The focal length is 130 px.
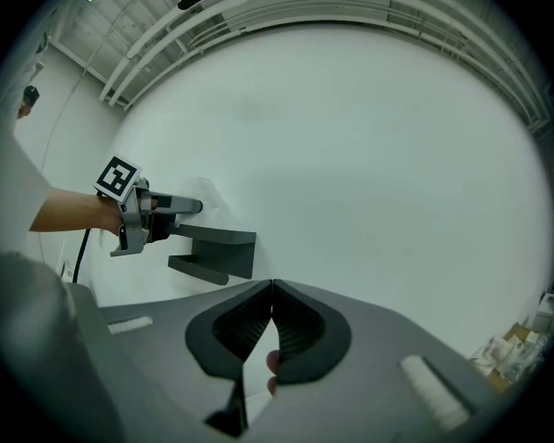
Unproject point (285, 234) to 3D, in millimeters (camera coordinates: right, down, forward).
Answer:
(18, 28, 287)

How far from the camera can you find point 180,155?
370 mm

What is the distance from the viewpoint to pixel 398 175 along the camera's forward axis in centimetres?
23.8

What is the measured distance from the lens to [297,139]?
290 millimetres

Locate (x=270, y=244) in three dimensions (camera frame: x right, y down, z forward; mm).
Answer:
(-15, 50, 293)

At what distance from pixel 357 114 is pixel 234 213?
40.4cm

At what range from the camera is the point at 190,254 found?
336 millimetres

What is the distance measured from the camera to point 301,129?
11.39 inches

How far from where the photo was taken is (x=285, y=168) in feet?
0.961

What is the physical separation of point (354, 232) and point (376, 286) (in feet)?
0.426

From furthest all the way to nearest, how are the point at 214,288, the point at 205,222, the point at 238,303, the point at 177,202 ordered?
the point at 214,288, the point at 205,222, the point at 177,202, the point at 238,303

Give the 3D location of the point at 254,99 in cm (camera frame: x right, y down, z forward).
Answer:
(-7.1, -38.5, 33.3)

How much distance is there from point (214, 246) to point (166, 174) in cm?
32.5

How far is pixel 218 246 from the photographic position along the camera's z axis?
318mm

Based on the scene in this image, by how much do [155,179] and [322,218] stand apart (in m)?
0.586

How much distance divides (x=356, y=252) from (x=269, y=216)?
20.2 cm

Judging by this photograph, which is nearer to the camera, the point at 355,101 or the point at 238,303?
the point at 238,303

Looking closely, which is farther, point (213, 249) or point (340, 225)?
point (213, 249)

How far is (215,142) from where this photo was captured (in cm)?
34.0

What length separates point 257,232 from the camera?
0.982ft

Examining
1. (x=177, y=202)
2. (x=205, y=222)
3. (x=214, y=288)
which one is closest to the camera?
(x=177, y=202)

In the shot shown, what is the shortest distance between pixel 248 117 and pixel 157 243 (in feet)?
1.630

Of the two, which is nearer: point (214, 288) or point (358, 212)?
point (358, 212)
